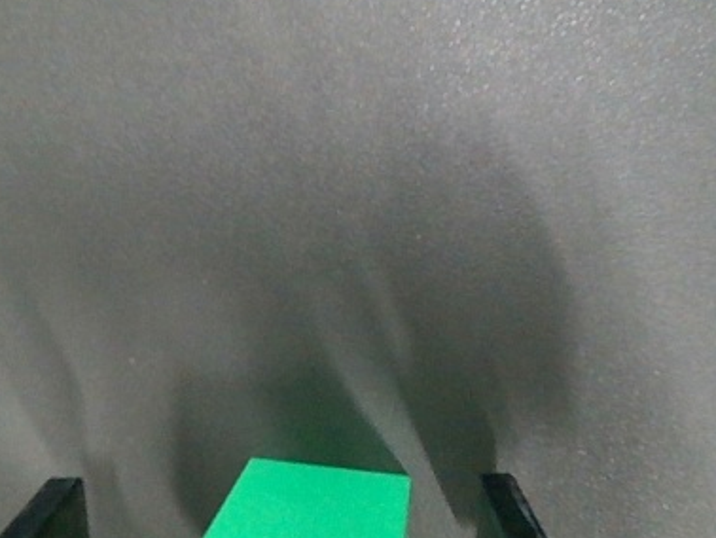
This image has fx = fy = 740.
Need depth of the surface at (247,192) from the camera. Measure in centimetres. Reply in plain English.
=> In camera coordinates, the surface at (247,192) has a depth of 14.5 cm.
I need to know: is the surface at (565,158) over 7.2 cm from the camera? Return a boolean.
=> True
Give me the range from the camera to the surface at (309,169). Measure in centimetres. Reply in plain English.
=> The range from the camera to the surface at (309,169) is 14.3 cm.
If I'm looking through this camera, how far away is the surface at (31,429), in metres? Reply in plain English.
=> The z-distance from the camera to the surface at (31,429) is 0.160 m.
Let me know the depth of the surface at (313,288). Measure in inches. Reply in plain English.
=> In camera coordinates, the surface at (313,288) has a depth of 5.8 in.
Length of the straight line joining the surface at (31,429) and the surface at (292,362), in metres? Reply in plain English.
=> The 3D distance between the surface at (31,429) and the surface at (292,362) comes to 0.062 m.
